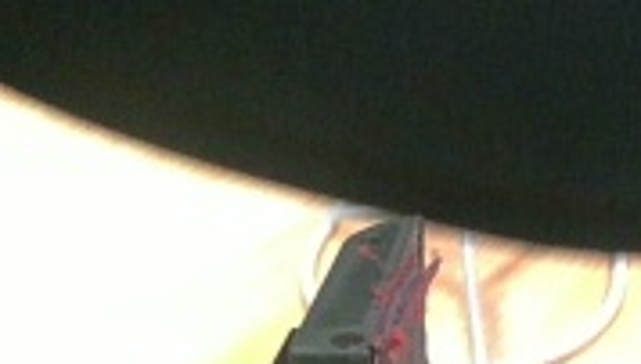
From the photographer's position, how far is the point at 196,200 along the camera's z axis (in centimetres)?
39.3

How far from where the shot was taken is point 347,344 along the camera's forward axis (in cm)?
7.8

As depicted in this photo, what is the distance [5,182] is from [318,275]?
0.183m

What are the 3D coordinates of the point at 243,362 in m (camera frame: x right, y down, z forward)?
(-0.028, 0.068, 0.301)

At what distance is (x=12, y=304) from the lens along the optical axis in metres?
0.347

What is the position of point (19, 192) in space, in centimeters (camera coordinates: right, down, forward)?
(-14.1, 0.7, 41.8)

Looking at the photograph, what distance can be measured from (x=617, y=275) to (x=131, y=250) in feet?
0.692

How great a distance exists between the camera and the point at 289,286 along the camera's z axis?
0.332 meters

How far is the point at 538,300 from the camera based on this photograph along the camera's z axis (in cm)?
30.4

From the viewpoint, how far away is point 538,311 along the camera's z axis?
0.299m

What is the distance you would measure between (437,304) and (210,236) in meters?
0.113

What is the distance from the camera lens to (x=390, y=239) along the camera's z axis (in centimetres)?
10.6

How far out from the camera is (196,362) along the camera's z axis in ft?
1.000

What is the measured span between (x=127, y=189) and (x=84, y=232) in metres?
0.035

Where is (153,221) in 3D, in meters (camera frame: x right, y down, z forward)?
(-0.074, 0.019, 0.383)

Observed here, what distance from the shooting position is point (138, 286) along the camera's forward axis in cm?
34.5
